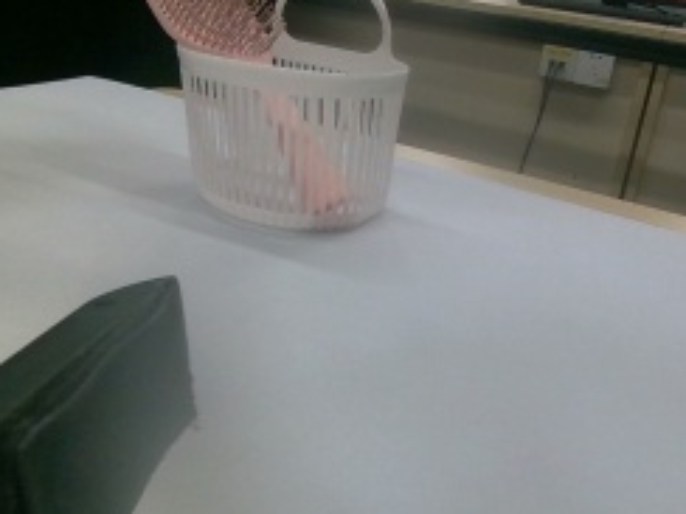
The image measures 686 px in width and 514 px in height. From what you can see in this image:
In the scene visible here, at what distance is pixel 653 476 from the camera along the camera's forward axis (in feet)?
0.657

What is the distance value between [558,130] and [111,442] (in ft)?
5.052

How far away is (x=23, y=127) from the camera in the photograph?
52.2cm

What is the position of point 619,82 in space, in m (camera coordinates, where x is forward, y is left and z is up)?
(1.342, -0.646, 0.408)

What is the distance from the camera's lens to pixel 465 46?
1511mm

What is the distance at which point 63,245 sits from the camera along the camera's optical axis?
34.1 cm

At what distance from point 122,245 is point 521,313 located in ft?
0.698

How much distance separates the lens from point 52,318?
0.280 metres

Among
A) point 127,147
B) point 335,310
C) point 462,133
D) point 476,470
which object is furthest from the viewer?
point 462,133

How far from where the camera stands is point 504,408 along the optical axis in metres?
0.232

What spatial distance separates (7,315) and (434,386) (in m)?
0.184

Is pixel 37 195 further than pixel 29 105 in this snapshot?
No

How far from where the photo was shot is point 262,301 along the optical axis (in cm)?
29.8

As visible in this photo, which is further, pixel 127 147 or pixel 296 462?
pixel 127 147

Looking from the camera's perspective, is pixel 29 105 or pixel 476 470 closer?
pixel 476 470

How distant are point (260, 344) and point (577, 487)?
13.9 centimetres

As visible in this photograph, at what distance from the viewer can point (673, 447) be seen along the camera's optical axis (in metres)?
0.213

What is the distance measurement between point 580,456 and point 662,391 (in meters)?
0.061

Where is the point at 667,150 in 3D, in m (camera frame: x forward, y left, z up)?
(1.353, -0.772, 0.255)

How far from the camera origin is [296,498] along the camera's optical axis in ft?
0.637

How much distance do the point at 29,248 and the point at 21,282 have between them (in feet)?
0.120

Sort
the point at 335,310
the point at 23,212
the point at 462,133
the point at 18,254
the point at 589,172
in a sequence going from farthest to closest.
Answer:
the point at 462,133, the point at 589,172, the point at 23,212, the point at 18,254, the point at 335,310

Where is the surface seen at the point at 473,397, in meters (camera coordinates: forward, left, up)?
(0.238, -0.053, -0.056)
